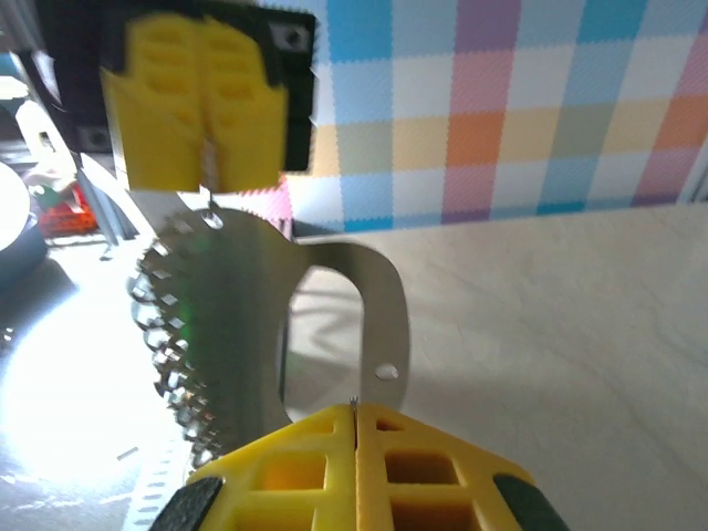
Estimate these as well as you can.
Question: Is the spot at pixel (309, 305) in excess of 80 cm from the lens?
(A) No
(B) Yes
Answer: A

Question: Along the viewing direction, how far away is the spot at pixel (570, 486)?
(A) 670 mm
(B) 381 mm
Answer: B

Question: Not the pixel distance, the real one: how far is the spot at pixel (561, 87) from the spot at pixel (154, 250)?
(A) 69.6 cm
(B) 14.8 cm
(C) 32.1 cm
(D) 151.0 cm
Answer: A

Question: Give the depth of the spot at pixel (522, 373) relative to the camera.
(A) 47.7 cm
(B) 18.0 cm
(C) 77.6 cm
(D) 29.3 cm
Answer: A

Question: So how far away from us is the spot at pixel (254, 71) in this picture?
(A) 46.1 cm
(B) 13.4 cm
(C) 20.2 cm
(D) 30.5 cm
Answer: B

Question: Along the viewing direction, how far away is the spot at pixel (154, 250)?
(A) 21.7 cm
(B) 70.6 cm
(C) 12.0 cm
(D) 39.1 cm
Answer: C

